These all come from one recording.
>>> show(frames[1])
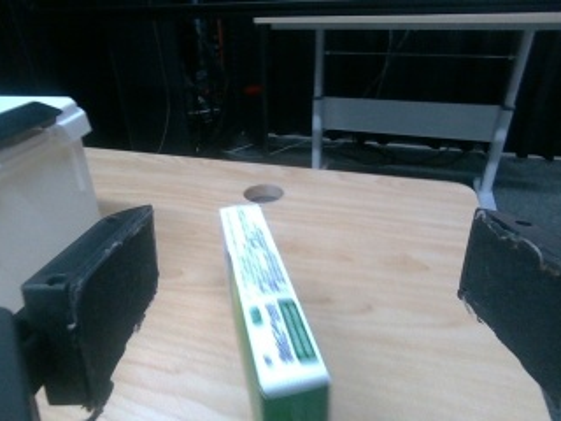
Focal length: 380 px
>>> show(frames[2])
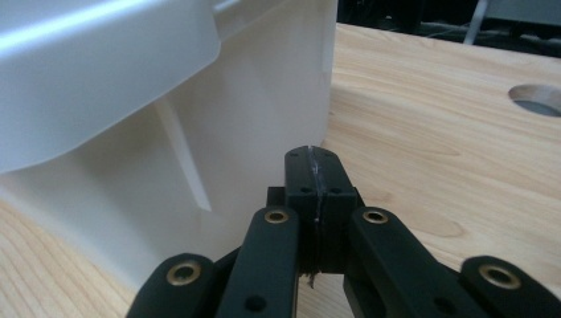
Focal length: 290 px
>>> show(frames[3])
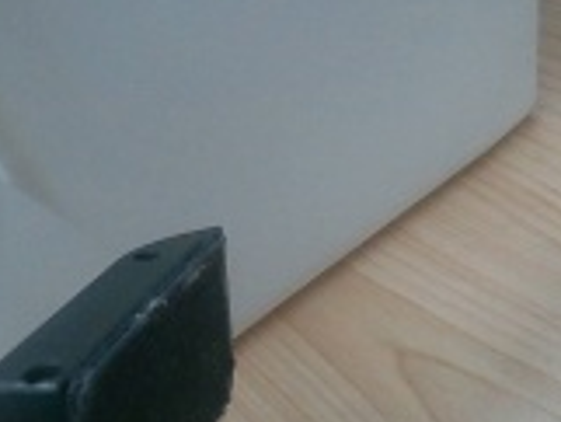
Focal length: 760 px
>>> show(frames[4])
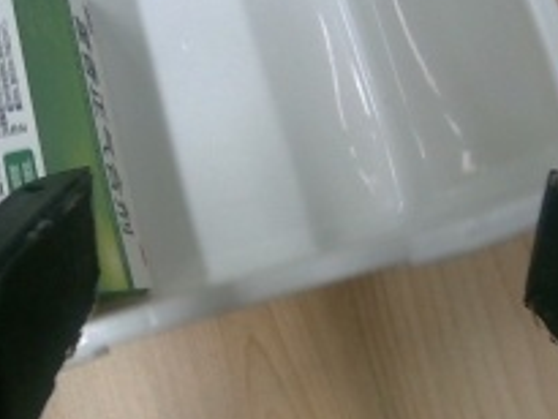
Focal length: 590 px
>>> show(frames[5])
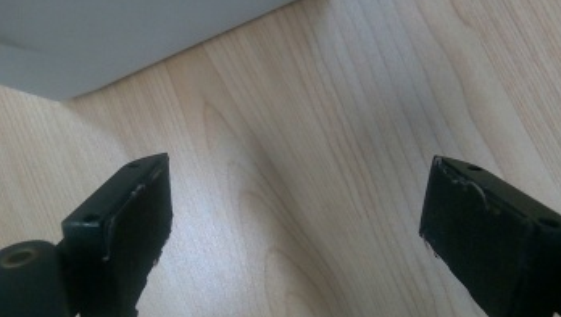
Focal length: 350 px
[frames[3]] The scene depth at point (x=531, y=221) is 0.6ft.
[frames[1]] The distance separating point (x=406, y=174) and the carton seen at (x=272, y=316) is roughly 5.7ft.
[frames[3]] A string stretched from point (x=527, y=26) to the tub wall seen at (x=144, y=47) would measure 0.3ft.
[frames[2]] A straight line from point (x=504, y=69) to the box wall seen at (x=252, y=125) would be 1.0ft long.
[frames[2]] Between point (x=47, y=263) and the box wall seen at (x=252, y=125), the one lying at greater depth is point (x=47, y=263).
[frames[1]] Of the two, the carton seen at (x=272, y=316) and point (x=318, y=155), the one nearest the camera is the carton seen at (x=272, y=316).
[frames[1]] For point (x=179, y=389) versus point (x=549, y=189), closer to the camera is point (x=179, y=389).
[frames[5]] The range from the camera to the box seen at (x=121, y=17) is 0.4ft.
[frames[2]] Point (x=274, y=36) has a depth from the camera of 0.3ft.
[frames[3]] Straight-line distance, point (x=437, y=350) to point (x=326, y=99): 0.2ft.
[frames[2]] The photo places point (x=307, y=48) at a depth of 0.5ft.
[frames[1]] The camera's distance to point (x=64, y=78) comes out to 4.7ft.
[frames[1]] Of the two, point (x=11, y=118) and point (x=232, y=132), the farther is point (x=232, y=132).
